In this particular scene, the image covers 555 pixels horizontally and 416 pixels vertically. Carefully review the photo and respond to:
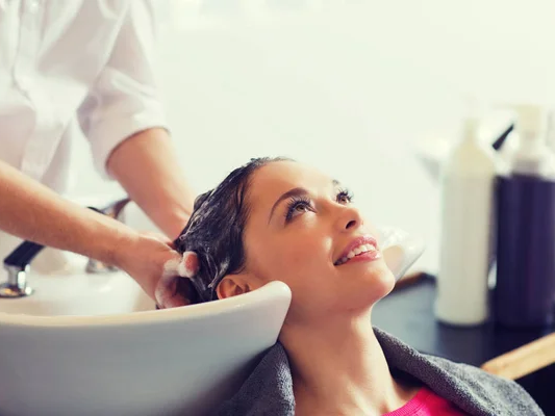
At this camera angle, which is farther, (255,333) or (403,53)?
(403,53)

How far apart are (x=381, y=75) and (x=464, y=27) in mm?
311

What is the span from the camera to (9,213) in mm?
1199

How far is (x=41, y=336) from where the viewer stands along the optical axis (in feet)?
2.86

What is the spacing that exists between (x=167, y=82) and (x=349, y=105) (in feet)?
1.82

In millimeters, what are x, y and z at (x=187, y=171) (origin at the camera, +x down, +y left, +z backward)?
(-82, 199, -1898)

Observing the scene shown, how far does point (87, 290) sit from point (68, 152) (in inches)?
10.5

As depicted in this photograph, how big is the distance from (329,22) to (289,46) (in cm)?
15

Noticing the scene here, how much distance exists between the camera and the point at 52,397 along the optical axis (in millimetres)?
938

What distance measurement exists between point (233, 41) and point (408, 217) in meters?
0.74

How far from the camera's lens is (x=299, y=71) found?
2076 millimetres

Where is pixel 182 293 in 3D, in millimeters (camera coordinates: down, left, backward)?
(119, 131, -1180)

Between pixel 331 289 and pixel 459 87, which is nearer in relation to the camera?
pixel 331 289

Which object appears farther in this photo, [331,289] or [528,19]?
[528,19]

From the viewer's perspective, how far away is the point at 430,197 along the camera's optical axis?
240cm

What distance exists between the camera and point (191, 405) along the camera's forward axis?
100cm

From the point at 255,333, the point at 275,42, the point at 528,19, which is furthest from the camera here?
the point at 528,19

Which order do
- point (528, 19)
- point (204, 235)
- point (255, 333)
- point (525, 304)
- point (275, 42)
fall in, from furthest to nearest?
1. point (528, 19)
2. point (275, 42)
3. point (525, 304)
4. point (204, 235)
5. point (255, 333)

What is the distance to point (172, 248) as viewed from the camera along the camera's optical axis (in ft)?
3.92

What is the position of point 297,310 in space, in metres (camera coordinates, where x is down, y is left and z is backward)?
(0.13, -0.03, -1.09)

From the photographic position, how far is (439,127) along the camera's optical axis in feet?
7.70

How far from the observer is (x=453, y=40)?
2.39m

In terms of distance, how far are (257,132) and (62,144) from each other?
575mm
